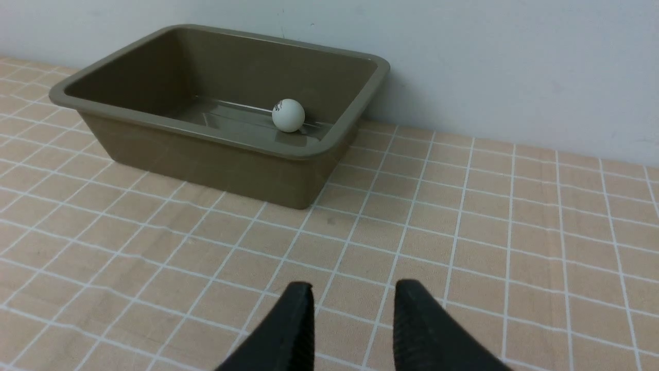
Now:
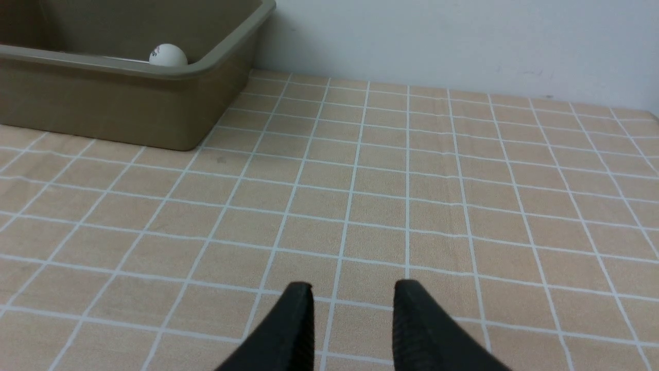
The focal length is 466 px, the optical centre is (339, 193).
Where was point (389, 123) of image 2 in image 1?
[492, 188]
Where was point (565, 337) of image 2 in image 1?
out of view
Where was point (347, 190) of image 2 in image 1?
[446, 265]
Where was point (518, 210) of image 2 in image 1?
[622, 305]
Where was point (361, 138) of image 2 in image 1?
[463, 205]
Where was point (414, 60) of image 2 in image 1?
[523, 120]
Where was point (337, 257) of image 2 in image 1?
hidden
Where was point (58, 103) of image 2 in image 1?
[198, 163]
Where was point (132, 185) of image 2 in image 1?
[254, 243]
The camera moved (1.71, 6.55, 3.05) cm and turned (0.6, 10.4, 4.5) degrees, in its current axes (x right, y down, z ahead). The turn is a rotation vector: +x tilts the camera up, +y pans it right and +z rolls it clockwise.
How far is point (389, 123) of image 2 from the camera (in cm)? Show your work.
In image 1: (492, 188)
Lens distortion: small
With the camera's turn undone = (492, 188) rotated by (-0.6, -10.4, -4.5) degrees = (402, 185)
Parallax in y = 185 - 123 = 62 px
Pixels from centre = 185 - 193 = -8 px
Depth = (focal length * move down - pixels from centre * move ahead) / parallax = (466 * 6.55 - (-8) * 3.05) / 62 = (3052.3 - (-24.4)) / 62 = 3076.7 / 62 = 49.6 cm
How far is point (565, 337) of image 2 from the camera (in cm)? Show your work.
In image 1: out of view, so can't triangulate
Depth ≈ 28.7 cm
